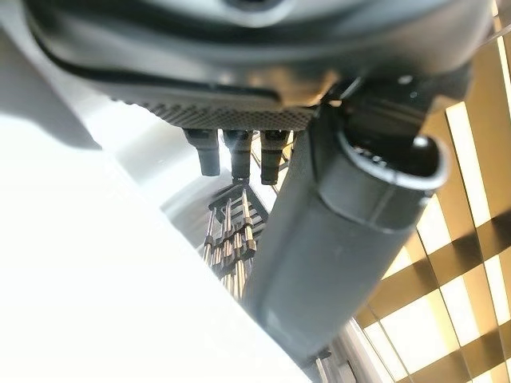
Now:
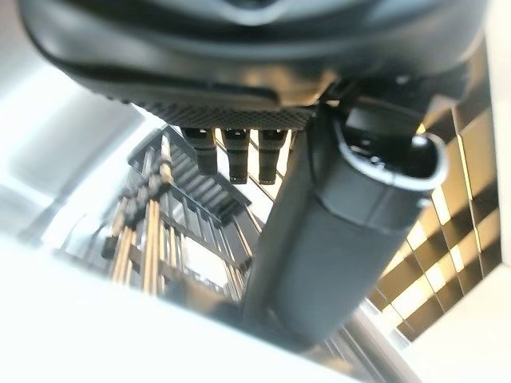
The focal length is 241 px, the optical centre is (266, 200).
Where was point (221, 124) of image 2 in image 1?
on the gripper
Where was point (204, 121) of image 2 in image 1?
on the gripper
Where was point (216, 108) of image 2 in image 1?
on the gripper
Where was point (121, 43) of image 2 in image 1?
on the gripper
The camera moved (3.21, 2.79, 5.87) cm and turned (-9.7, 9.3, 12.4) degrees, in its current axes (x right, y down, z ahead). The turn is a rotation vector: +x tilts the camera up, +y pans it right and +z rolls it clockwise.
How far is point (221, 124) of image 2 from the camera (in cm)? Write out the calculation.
Same point in image 1: it moves with the camera, so can't triangulate
Depth by eye ≈ 8.3 cm
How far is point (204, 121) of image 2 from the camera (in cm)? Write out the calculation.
Same point in image 1: it moves with the camera, so can't triangulate
Depth by eye ≈ 8.2 cm
